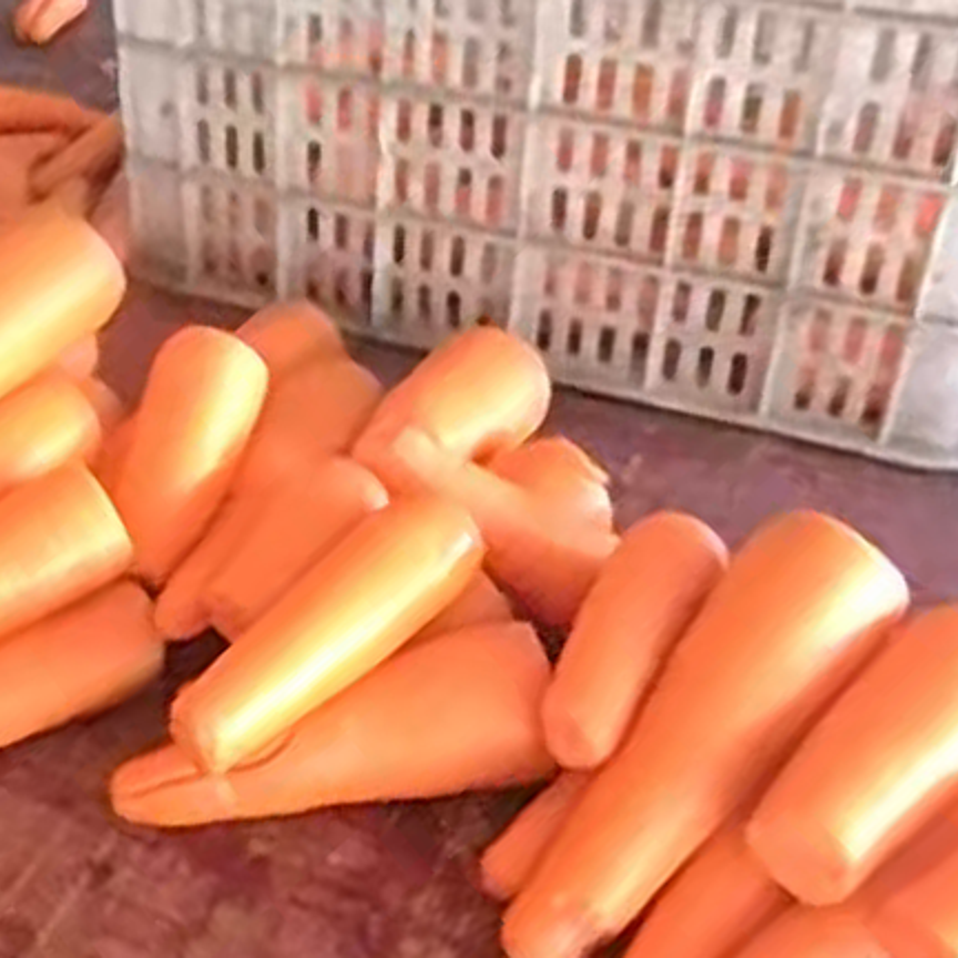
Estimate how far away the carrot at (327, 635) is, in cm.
57.3
